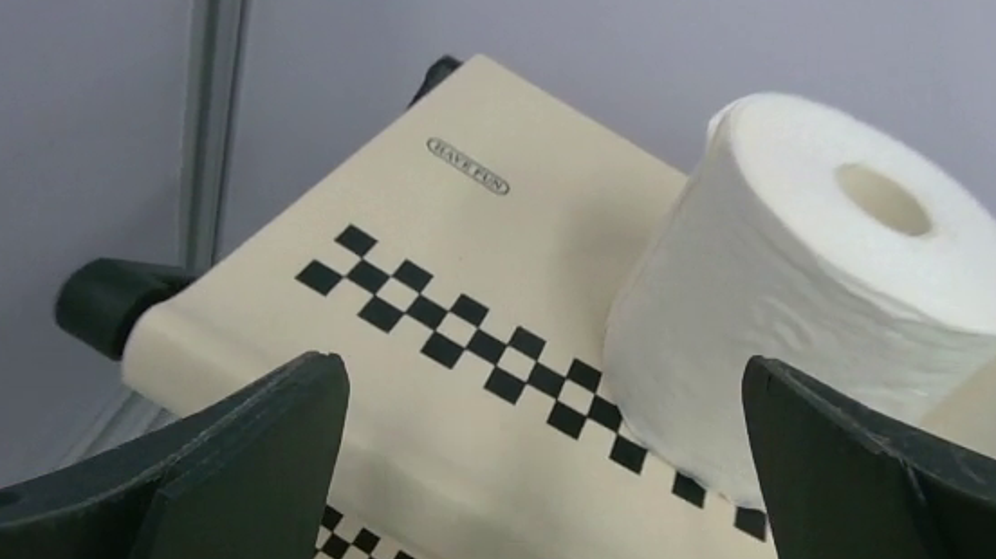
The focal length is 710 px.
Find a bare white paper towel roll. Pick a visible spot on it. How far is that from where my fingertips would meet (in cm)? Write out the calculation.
Where the fingertips would meet: at (543, 374), depth ≈ 14.9 cm
Bare white paper towel roll: at (820, 247), depth ≈ 18.8 cm
Ahead = object depth - fingertip depth = 18.8 - 14.9 = 3.9 cm
Right of the fingertips ≈ 7.3 cm
Down from the fingertips ≈ -2.9 cm
Distance = sqrt(ahead^2 + right^2 + down^2) = sqrt(3.9^2 + 7.3^2 + (-2.9)^2) = 8.8 cm
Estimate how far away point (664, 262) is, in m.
0.233
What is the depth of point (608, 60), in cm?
50.3
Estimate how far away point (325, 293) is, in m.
0.237
